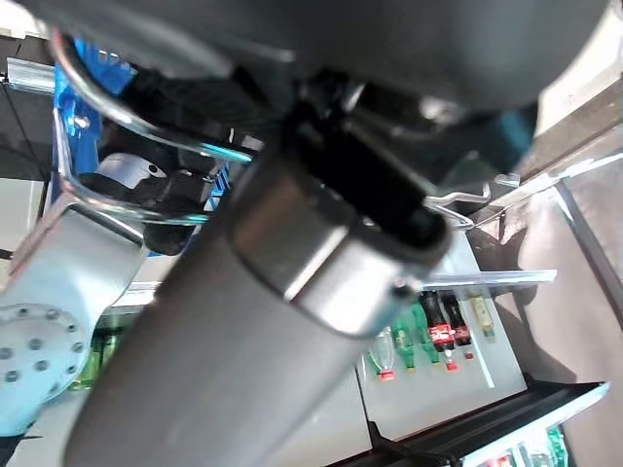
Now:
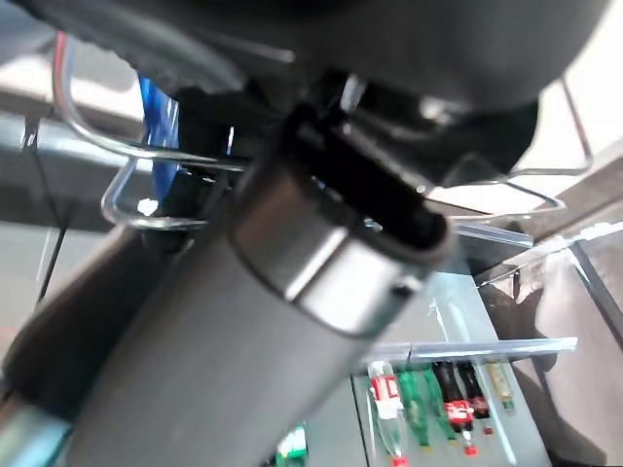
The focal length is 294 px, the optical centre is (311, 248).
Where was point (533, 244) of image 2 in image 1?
[520, 183]
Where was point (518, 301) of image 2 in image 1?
[503, 242]
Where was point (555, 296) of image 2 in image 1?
[538, 234]
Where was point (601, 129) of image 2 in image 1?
[590, 58]
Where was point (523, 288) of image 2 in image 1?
[508, 229]
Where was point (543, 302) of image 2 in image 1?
[527, 240]
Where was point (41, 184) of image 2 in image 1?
[18, 128]
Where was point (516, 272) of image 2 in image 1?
[502, 214]
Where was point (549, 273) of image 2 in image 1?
[533, 213]
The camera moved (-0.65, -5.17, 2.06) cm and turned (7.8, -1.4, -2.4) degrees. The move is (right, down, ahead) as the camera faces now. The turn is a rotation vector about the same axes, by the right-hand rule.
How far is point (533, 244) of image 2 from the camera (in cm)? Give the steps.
Same point in image 1: (520, 183)
Lens distortion: small
Corrected for the turn = (520, 183) rotated by (-7.8, 1.4, 2.4) degrees = (529, 232)
Disparity in y = 232 - 244 = -12 px
Pixels from centre = 232 - 248 = -16 px
Depth = (focal length * move down - pixels from centre * move ahead) / disparity = (294 * (-5.17) - (-16) * 2.06) / (-12) = (-1519.98 - (-32.96)) / (-12) = -1487.02 / (-12) = 123.9 cm
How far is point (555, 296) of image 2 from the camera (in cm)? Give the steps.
Same point in image 1: (538, 234)
Lens distortion: small
Corrected for the turn = (538, 234) rotated by (-7.8, 1.4, 2.4) degrees = (550, 284)
Disparity in y = 284 - 296 = -12 px
Pixels from centre = 284 - 248 = 36 px
Depth = (focal length * move down - pixels from centre * move ahead) / disparity = (294 * (-5.17) - 36 * 2.06) / (-12) = (-1519.98 - 74.16) / (-12) = -1594.14 / (-12) = 132.8 cm
